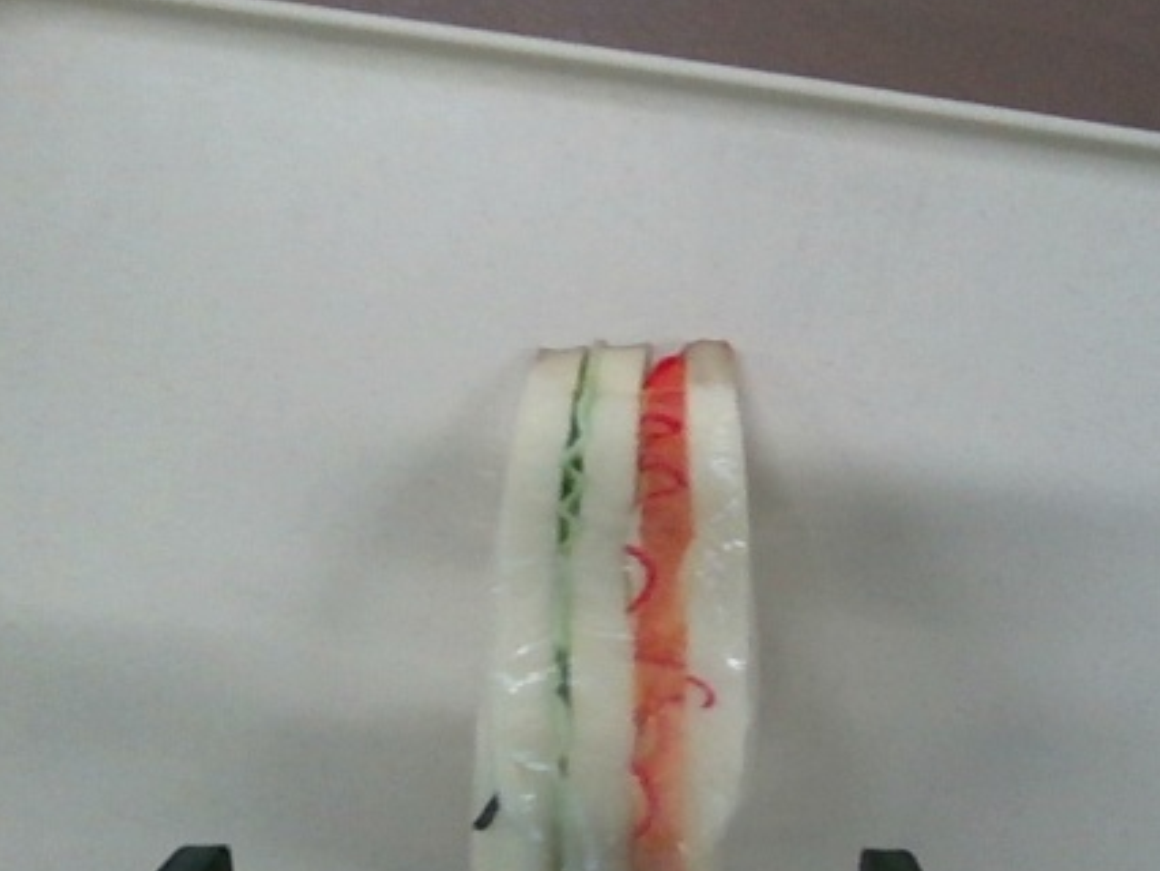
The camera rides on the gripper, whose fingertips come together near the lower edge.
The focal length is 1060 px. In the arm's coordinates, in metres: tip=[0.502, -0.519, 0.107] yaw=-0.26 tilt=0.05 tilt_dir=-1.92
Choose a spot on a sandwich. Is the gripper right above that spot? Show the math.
Sandwich: pixel (616, 730)
Spot straight below the gripper: (569, 759)
Offset right in the picture ≈ 0.009 m
Offset up in the picture ≈ 0.005 m
Picture right, in the arm's axes = (cos(yaw), sin(yaw)) = (cos(-0.26), sin(-0.26)) = (0.966, -0.257)
Picture up, in the arm's axes = (-sin(yaw), cos(yaw)) = (0.257, 0.966)
Move = offset right * picture right + offset up * picture up = 0.009 * (0.966, -0.257) + 0.005 * (0.257, 0.966) = (0.010, 0.003) m
Target = tip + move = (0.502, -0.519) + (0.010, 0.003) = (0.512, -0.516) m
Length of the move = sqrt(0.010^2 + 0.003^2) = 0.010 m
Lined up (within 0.02 m)? 0.010 < 0.02, so yes
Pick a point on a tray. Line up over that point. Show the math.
Tray: pixel (164, 401)
Spot straight below the gripper: (569, 759)
Offset right in the picture ≈ -0.098 m
Offset up in the picture ≈ 0.063 m
Picture right, in the arm's axes = (cos(yaw), sin(yaw)) = (cos(-0.26), sin(-0.26)) = (0.966, -0.257)
Picture up, in the arm's axes = (-sin(yaw), cos(yaw)) = (0.257, 0.966)
Move = offset right * picture right + offset up * picture up = -0.098 * (0.966, -0.257) + 0.063 * (0.257, 0.966) = (-0.078, 0.086) m
Target = tip + move = (0.502, -0.519) + (-0.078, 0.086) = (0.424, -0.433) m
Length of the move = sqrt((-0.078)^2 + 0.086^2) = 0.116 m
Lined up before moving (within 0.02 m)? 0.116 >= 0.02, so no
